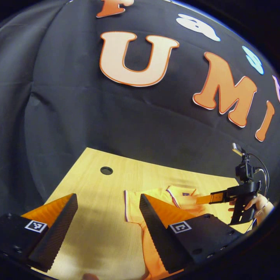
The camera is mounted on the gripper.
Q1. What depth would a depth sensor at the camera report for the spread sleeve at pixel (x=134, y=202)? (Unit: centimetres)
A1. 38.1 centimeters

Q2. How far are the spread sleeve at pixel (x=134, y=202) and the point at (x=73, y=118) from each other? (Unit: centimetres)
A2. 46.5 centimeters

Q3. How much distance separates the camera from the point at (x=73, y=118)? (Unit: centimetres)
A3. 48.3 centimeters

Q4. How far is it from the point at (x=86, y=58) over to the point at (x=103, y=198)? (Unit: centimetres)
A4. 61.9 centimeters

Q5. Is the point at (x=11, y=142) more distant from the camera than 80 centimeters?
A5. no

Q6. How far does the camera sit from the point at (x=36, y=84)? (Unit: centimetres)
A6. 34.2 centimeters

